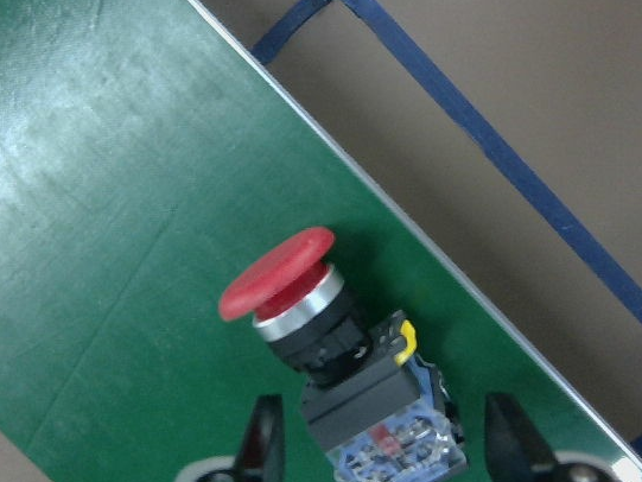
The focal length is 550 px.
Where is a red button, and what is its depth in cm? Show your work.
Position in the image: (277, 281)
Endpoints: (225, 320), (334, 238)
Apparent size = √((334 - 225)² + (320 - 238)²) = 136 px
True size ≈ 3.9 cm
Depth = focal length × true size / apparent size = 550 × 3.9 / 136 = 15.8 cm
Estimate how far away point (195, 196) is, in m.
0.17
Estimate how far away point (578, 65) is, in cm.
22.6
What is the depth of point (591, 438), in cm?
17.7
